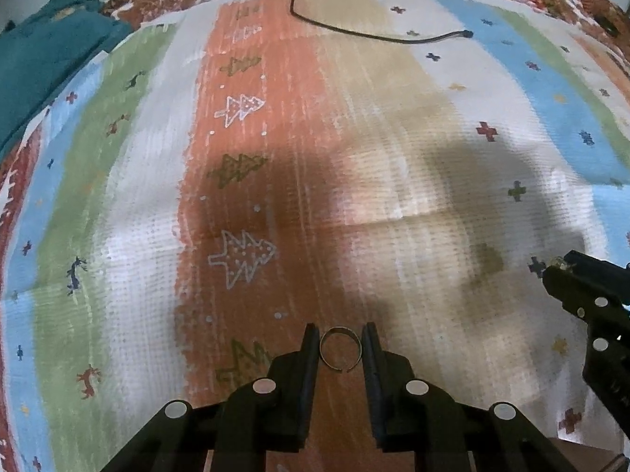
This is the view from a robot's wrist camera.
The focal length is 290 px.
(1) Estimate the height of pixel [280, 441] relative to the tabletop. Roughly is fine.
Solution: 8 cm
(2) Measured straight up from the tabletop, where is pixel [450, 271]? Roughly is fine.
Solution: 0 cm
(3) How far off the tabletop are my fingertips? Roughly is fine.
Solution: 2 cm
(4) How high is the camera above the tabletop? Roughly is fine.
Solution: 15 cm
